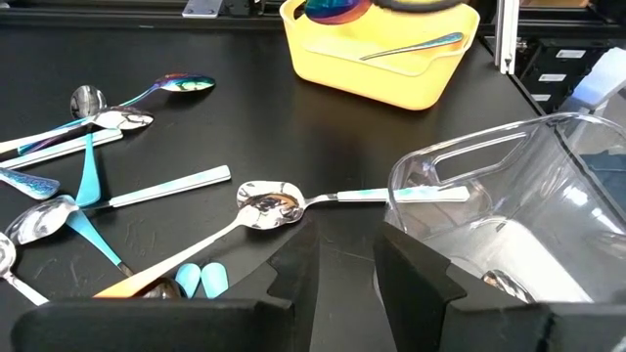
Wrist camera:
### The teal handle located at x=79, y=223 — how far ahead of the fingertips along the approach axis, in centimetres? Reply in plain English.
Along the gripper's pointing direction, the teal handle located at x=79, y=223 lies ahead of the fingertips by 12.5cm.

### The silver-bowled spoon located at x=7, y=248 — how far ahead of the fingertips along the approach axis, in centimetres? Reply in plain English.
Along the gripper's pointing direction, the silver-bowled spoon located at x=7, y=248 lies ahead of the fingertips by 10.1cm.

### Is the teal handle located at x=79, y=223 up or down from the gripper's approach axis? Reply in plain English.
To aim directly at the teal handle located at x=79, y=223, the end effector must shift, in its own frame, down.

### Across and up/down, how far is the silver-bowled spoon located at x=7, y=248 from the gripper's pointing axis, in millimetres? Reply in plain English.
To center the silver-bowled spoon located at x=7, y=248 on the tool axis, the gripper moves 236mm to the left and 71mm down.

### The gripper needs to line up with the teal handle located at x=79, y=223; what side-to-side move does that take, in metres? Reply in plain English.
The lateral offset of the teal handle located at x=79, y=223 from the gripper fingertips is 0.199m to the left.

